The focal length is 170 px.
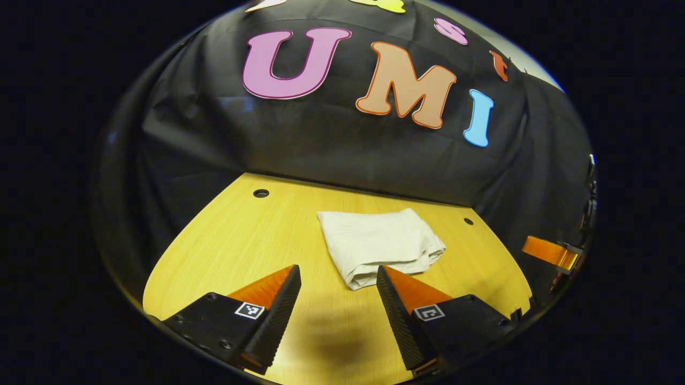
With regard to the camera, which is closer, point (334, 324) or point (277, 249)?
point (334, 324)

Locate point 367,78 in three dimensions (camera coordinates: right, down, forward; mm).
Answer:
(60, -316, 312)

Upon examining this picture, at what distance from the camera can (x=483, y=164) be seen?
1.426 ft

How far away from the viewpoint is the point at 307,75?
11.91 inches

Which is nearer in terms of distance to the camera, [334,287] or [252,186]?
[334,287]

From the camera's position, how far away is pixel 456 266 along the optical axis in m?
0.32

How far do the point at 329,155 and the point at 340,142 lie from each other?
0.182 feet

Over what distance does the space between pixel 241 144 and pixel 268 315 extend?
51.6 cm

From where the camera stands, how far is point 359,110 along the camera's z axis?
37.4cm

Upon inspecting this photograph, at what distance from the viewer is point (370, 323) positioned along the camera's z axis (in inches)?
7.75

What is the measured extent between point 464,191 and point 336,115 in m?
0.52

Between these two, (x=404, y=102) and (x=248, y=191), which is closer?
(x=404, y=102)

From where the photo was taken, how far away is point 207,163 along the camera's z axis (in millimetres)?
451

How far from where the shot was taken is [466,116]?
0.34 meters

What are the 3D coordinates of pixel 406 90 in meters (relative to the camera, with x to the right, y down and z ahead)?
(0.160, -0.297, 0.328)

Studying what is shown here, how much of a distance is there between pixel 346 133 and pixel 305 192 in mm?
238

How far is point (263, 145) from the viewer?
1.439ft
